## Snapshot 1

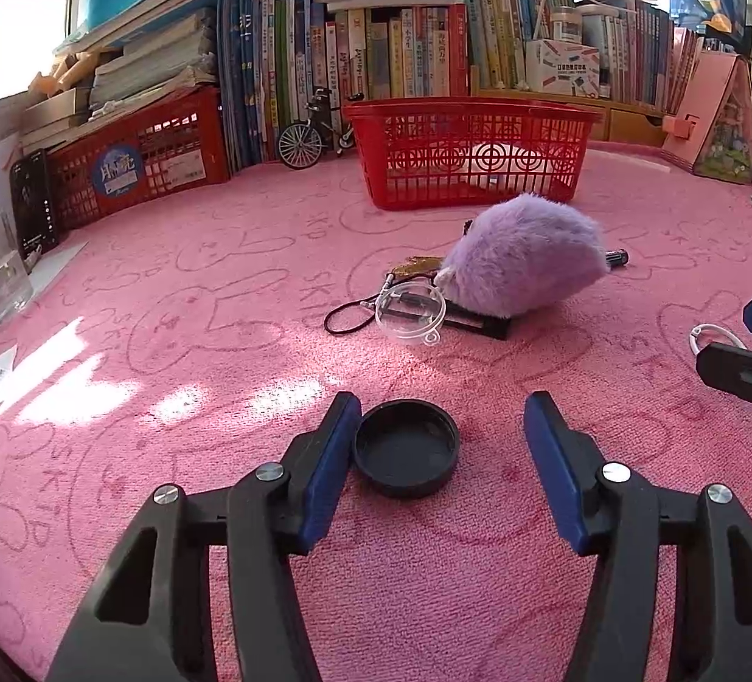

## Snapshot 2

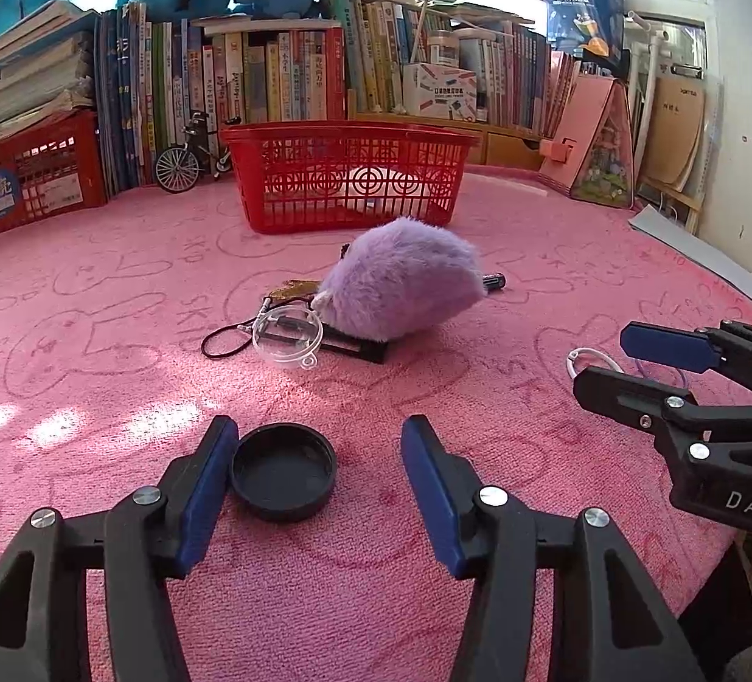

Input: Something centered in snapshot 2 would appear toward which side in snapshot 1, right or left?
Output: Right
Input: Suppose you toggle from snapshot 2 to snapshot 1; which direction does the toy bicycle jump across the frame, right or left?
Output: Right
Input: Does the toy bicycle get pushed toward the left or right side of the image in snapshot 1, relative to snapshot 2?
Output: Right
